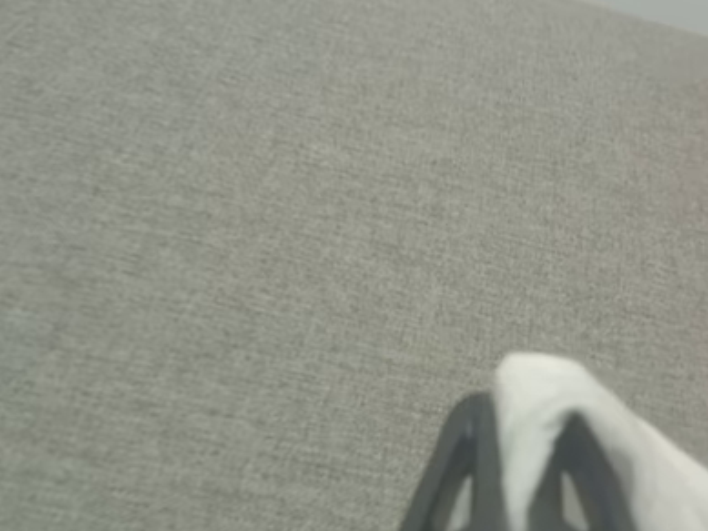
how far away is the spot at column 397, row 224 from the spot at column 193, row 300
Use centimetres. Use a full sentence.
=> The estimated distance from the spot at column 397, row 224 to the spot at column 193, row 300 is 5.5cm.
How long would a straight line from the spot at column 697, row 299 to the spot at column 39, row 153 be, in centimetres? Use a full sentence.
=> The spot at column 39, row 153 lies at a distance from the spot at column 697, row 299 of about 16.4cm.
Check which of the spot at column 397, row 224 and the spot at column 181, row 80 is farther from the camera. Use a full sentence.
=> Of the spot at column 397, row 224 and the spot at column 181, row 80, the one farther from the camera is the spot at column 181, row 80.
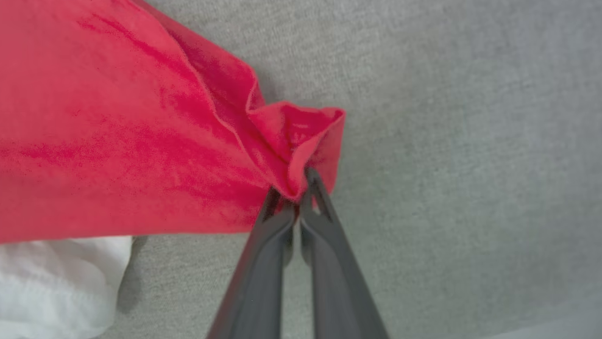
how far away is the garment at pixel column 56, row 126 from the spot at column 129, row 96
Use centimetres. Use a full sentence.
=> The estimated distance from the garment at pixel column 56, row 126 to the spot at column 129, row 96 is 4.5cm.
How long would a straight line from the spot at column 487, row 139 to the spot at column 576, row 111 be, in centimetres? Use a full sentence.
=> The spot at column 576, row 111 lies at a distance from the spot at column 487, row 139 of about 3.7cm.
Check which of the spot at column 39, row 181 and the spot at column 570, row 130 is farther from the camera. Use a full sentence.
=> Of the spot at column 39, row 181 and the spot at column 570, row 130, the one farther from the camera is the spot at column 39, row 181.
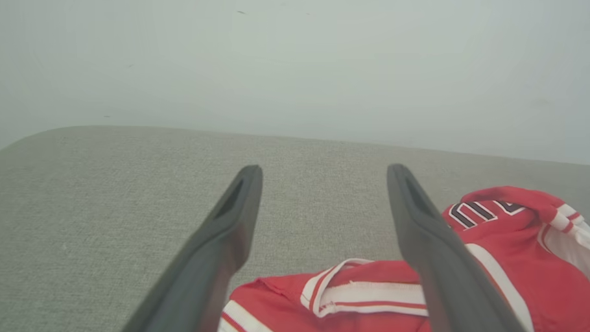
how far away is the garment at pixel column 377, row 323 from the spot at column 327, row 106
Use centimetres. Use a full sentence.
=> The estimated distance from the garment at pixel column 377, row 323 to the spot at column 327, row 106 is 50.0cm.
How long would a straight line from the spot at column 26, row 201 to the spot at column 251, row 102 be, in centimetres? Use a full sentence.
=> The spot at column 251, row 102 lies at a distance from the spot at column 26, row 201 of about 40.1cm.
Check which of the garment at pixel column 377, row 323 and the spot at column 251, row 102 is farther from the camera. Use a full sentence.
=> Of the garment at pixel column 377, row 323 and the spot at column 251, row 102, the one farther from the camera is the spot at column 251, row 102.
